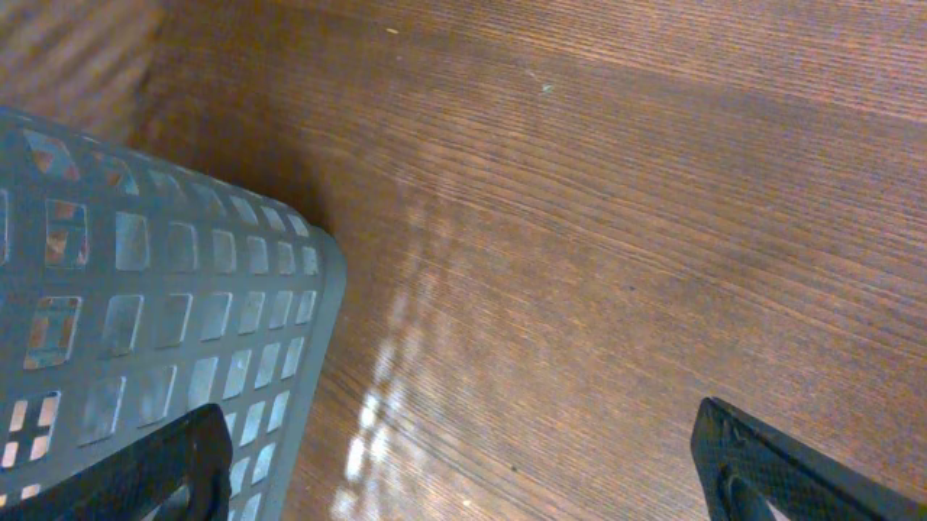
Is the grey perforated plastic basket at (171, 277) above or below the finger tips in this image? The grey perforated plastic basket at (171, 277) appears above the finger tips in the image.
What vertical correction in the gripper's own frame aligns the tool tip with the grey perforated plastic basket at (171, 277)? The TCP, moving up or down in the end effector's frame to center on the grey perforated plastic basket at (171, 277), needs to go 20 millimeters down.
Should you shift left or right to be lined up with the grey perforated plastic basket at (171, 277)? Relative to the gripper, the grey perforated plastic basket at (171, 277) is on the left.
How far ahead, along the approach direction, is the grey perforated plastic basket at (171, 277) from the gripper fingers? Along the gripper's pointing direction, the grey perforated plastic basket at (171, 277) lies ahead of the fingertips by 103 millimeters.
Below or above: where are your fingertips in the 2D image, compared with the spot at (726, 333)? The fingertips appear below the spot at (726, 333) in the 2D image.
